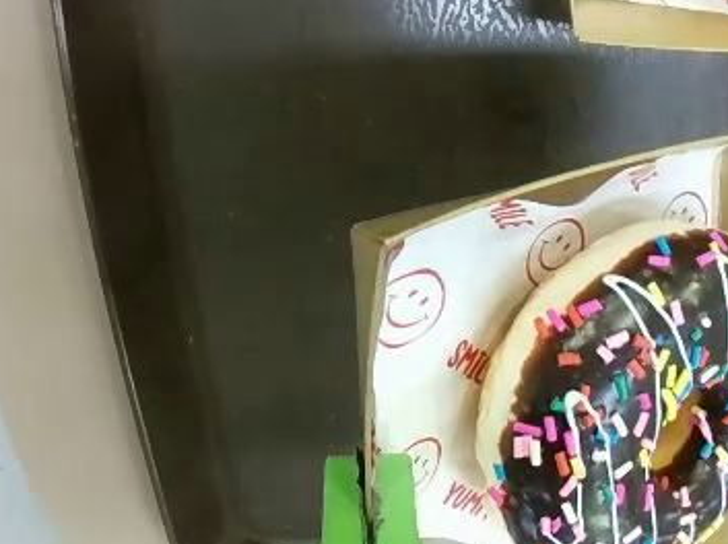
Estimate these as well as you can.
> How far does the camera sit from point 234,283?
About 0.261 m.
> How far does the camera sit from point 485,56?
About 0.233 m.
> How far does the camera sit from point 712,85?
About 0.241 m.
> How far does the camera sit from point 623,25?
About 0.203 m.
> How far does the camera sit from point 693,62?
About 0.237 m.
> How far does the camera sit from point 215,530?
About 0.305 m.
